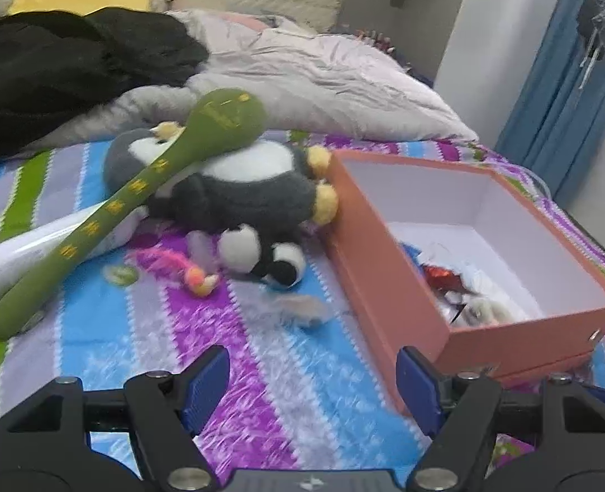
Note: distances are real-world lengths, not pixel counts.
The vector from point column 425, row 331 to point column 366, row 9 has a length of 216.7 cm.
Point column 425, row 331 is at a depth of 35.1 cm.
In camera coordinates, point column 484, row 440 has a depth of 7.0 cm.
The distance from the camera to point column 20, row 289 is 36.0 cm.
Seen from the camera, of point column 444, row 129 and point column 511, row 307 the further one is point column 444, row 129.
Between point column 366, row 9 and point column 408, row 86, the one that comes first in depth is point column 408, row 86.
